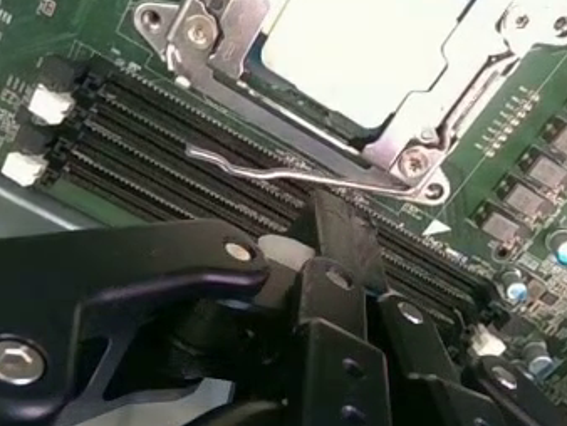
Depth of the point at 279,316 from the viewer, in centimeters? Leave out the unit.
11.2
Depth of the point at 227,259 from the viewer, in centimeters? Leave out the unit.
10.8
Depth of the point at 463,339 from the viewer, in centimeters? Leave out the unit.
21.5
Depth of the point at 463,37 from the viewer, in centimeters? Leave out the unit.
17.8
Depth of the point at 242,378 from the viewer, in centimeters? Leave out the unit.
11.2
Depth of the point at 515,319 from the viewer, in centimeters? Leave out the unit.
20.8
